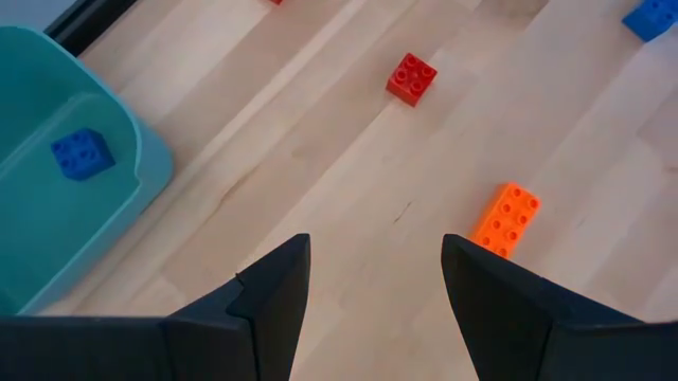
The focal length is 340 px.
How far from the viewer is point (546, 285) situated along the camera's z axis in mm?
73

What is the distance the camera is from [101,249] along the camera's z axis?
265 mm

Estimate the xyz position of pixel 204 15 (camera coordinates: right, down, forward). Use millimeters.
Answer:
(-128, -167, 318)

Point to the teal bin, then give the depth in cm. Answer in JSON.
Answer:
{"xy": [64, 227], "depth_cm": 29.0}

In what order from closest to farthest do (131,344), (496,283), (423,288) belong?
(131,344) < (496,283) < (423,288)

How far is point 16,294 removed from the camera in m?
0.28

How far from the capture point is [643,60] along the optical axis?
0.32m

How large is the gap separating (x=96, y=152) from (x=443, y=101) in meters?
0.30

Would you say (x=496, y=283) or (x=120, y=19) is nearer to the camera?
(x=496, y=283)

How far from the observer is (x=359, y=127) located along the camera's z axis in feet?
1.01

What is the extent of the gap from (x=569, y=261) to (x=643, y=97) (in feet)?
0.57

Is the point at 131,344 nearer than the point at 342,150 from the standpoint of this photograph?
Yes

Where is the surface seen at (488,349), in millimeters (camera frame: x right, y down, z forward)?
(34, 36, 79)

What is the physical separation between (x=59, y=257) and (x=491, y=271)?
0.35 meters

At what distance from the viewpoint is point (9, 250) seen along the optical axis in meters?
0.29

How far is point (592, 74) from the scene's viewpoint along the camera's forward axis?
1.050ft

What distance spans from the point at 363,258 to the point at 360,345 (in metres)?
0.07

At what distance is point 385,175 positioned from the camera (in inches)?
11.97
